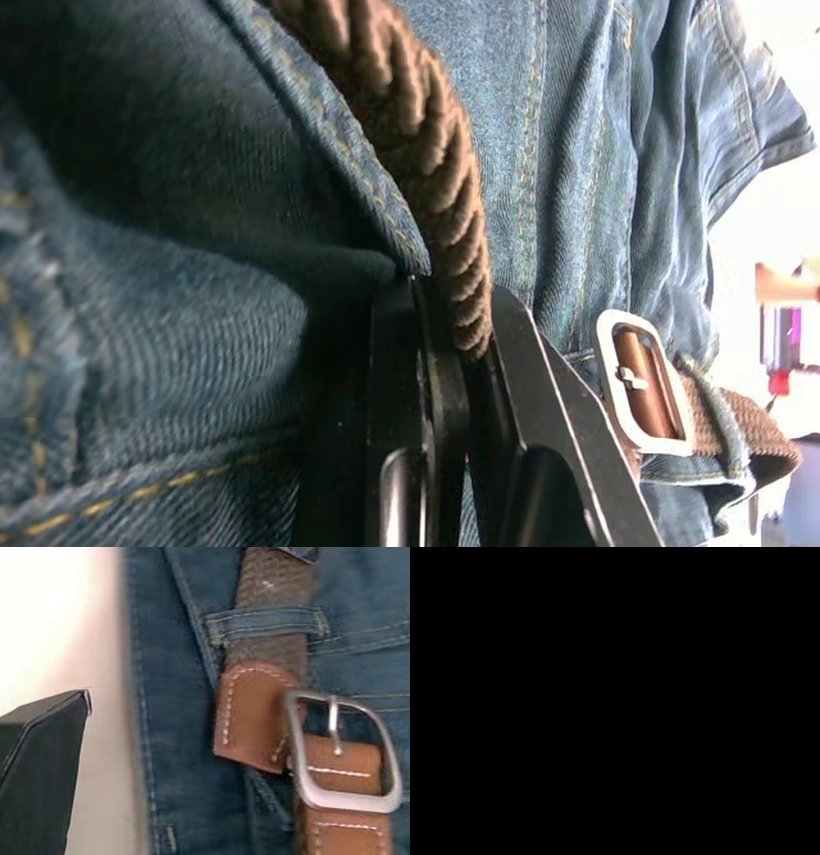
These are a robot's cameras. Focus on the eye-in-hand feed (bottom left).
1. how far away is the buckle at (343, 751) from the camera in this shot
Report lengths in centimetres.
Close to 15.4 centimetres.
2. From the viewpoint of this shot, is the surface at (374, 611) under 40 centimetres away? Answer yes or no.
yes
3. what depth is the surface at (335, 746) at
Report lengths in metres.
Estimated at 0.154 metres.
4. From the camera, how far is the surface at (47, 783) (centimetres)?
The depth is 8.0 centimetres.
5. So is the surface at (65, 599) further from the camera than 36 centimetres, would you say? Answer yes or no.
no
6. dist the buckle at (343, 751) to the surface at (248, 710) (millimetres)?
The distance is about 31 millimetres.
